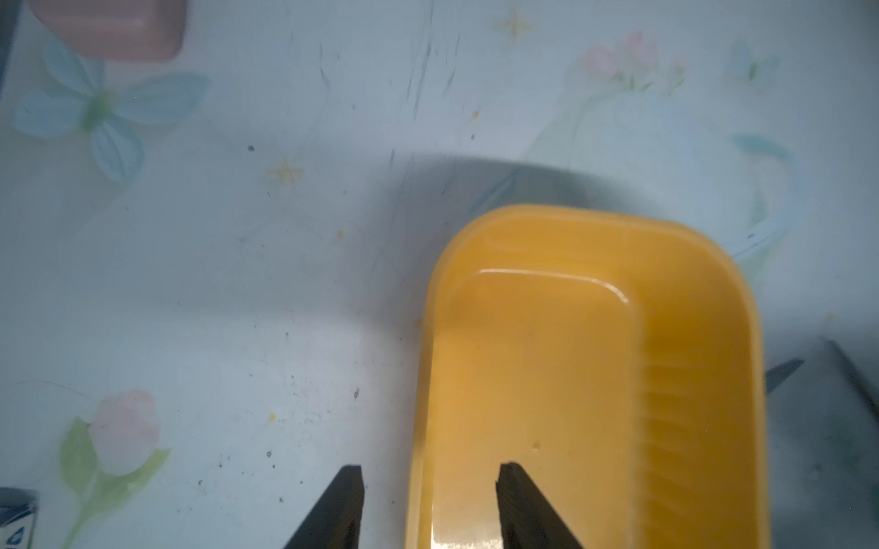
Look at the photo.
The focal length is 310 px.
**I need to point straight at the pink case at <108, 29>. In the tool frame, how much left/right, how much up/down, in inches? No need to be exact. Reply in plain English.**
To center the pink case at <108, 29> on the tool axis, the gripper moves 8 inches left and 5 inches up.

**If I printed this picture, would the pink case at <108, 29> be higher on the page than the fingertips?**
Yes.

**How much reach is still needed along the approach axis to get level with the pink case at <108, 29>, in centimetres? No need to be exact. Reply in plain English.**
The forward distance from the fingertips along the gripper's axis to the pink case at <108, 29> is 17 centimetres.

